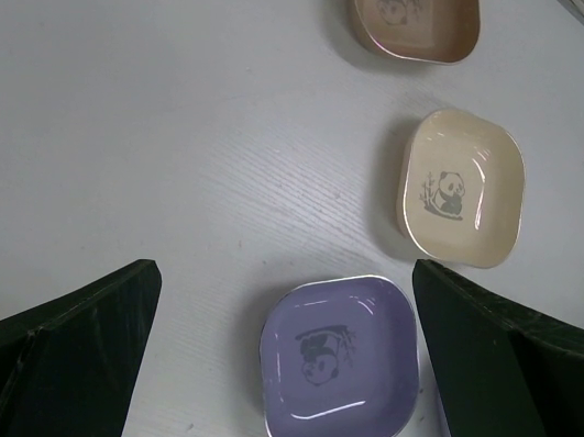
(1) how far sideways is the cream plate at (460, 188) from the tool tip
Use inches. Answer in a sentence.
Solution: The left-right offset of the cream plate at (460, 188) with respect to the end effector is 6.7 inches right.
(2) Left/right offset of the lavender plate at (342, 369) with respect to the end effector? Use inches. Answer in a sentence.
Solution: Centering the tool tip on the lavender plate at (342, 369) calls for a sideways translation of 1.7 inches right.
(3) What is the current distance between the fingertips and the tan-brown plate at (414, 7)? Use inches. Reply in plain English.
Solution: Straight-line range from the fingertips to the tan-brown plate at (414, 7): 15.0 inches.
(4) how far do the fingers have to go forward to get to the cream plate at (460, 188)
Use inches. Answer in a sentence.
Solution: Looking down the gripper's axis, the fingertips are behind the cream plate at (460, 188) by 8.8 inches.
